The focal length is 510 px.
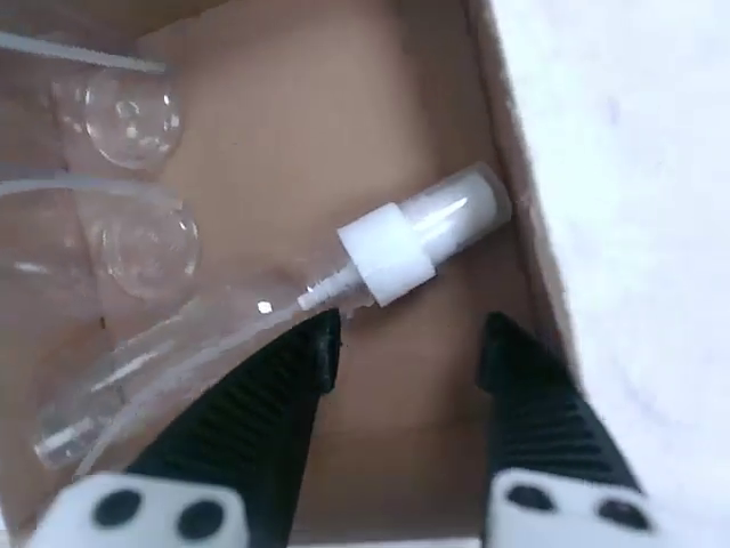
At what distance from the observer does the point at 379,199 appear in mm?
173

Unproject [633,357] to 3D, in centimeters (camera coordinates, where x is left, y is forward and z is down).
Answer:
(-6.9, 13.6, 2.2)

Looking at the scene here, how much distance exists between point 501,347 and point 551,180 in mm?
48

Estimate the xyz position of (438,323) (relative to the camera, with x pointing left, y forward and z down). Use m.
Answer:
(-0.023, 0.177, 0.017)

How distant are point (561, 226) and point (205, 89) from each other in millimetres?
131

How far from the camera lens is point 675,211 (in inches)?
5.28

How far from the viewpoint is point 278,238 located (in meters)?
0.18

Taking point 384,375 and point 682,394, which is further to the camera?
point 384,375

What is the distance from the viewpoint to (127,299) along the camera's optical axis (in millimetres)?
191

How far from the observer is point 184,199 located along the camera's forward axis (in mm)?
189

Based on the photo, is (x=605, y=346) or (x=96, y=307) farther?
(x=96, y=307)

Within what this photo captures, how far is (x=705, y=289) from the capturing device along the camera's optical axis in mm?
133

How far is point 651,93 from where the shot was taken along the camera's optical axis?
13.4cm

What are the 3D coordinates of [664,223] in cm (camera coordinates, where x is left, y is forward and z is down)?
(-7.6, 13.5, -1.3)

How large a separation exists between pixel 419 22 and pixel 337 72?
0.03 meters

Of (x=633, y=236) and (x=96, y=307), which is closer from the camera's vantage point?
(x=633, y=236)

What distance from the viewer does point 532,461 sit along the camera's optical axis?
0.09 m

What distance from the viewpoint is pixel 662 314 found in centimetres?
13.5

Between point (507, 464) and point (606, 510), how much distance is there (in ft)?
0.05

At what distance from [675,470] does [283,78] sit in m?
0.17

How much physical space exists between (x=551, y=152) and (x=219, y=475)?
11.2 cm
